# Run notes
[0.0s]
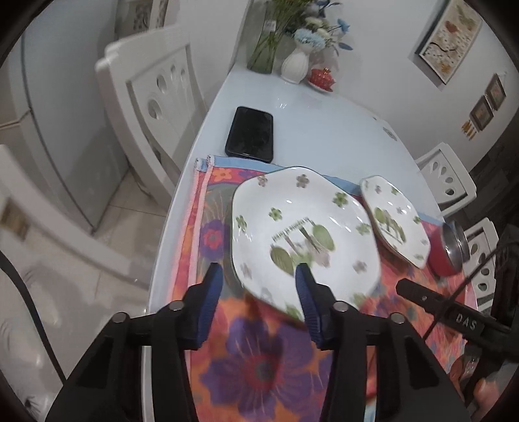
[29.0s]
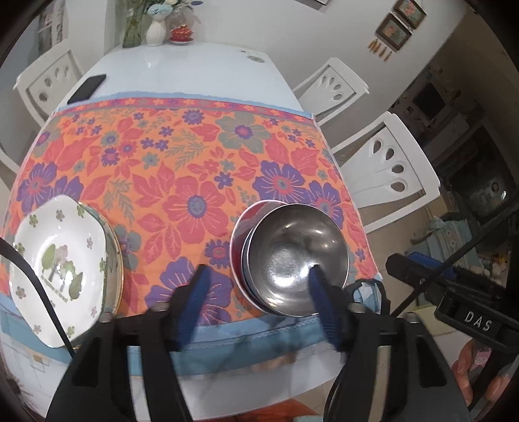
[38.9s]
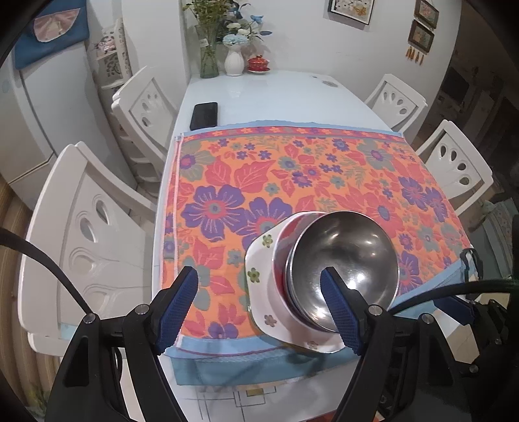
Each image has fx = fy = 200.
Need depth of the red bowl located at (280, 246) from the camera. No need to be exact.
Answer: 20 centimetres.
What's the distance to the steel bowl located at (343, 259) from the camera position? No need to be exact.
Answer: Maybe 19 centimetres.
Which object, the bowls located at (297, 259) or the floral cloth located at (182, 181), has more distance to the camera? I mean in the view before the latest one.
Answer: The floral cloth, it's more distant.
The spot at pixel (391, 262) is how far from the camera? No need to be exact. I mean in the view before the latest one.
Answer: The spot at pixel (391, 262) sits about 13 centimetres away.
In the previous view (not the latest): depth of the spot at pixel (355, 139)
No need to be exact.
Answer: That's 67 centimetres.
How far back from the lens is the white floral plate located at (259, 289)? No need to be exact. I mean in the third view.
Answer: About 24 centimetres from the camera.
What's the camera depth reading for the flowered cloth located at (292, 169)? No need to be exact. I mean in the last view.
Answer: The flowered cloth located at (292, 169) sits about 41 centimetres away.
